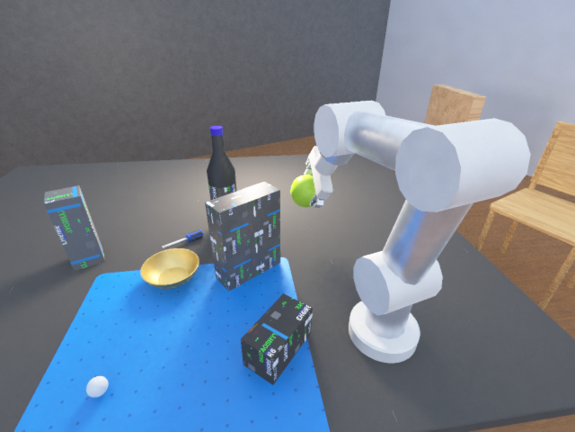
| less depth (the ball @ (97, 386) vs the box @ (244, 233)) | The ball. |
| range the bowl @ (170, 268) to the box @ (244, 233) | 24 cm. |
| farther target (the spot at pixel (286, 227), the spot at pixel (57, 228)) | The spot at pixel (286, 227). |
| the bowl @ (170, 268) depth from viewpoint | 77 cm. |
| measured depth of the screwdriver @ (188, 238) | 86 cm. |
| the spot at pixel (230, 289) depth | 71 cm. |
